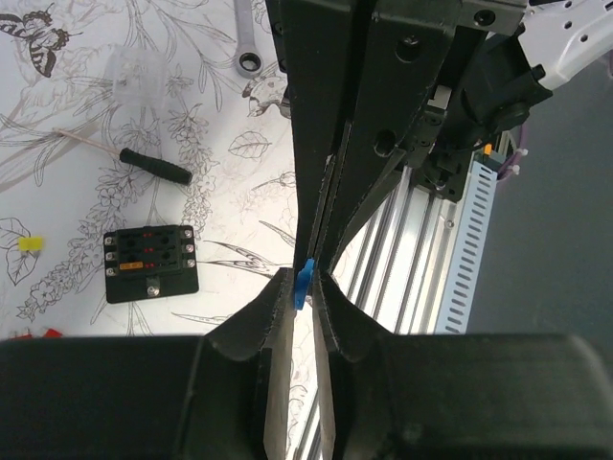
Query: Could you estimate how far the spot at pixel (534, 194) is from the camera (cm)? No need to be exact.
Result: about 51 centimetres
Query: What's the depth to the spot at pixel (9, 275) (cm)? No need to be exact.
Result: about 34 centimetres
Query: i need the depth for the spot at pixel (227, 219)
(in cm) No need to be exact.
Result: about 40 centimetres
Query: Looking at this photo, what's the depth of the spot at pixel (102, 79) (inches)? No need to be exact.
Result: about 16 inches
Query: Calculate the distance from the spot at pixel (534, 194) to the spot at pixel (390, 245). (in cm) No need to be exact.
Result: about 24 centimetres
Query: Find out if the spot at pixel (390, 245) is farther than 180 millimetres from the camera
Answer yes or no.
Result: yes
